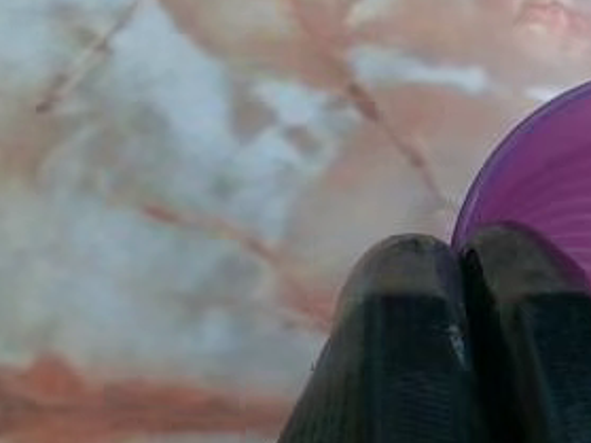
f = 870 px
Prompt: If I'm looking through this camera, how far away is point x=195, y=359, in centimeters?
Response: 20.1 centimeters.

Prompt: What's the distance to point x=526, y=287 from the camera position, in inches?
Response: 3.0 inches.

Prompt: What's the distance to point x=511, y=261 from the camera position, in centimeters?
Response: 8.6 centimeters.

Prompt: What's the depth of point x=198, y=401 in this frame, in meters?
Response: 0.196 meters.

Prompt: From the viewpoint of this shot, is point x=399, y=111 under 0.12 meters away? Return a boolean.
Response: False

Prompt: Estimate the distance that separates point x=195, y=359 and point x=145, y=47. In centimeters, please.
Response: 9.1 centimeters.

